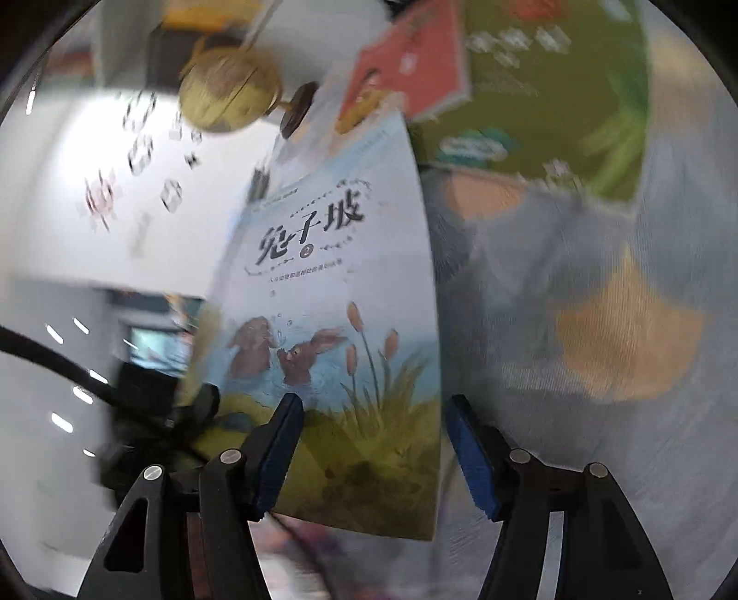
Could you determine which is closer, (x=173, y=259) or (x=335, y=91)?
(x=335, y=91)

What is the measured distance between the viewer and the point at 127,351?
11.884 feet

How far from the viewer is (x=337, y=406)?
129 millimetres

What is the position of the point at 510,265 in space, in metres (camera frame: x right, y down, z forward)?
(0.053, -0.023, 0.098)

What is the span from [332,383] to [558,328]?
3.96 inches

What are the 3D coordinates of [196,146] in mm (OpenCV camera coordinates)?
(-1119, -1148, 1288)

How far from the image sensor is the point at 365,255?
0.472 ft

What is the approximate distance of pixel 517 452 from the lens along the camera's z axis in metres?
0.074

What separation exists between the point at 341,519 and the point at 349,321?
3.85 inches

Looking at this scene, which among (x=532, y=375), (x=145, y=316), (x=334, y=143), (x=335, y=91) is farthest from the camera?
(x=145, y=316)

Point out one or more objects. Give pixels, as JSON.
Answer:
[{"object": "globe", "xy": [231, 88]}, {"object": "green book", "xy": [554, 83]}, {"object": "red book", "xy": [411, 65]}]

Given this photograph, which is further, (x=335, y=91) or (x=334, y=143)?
(x=335, y=91)

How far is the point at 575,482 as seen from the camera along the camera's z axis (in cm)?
6.0

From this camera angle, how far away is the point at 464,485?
0.103 m

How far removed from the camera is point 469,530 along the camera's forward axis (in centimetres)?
9.5

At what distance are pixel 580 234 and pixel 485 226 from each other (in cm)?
4.2

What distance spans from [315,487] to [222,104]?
1.734 feet

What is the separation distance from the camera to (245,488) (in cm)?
6.6
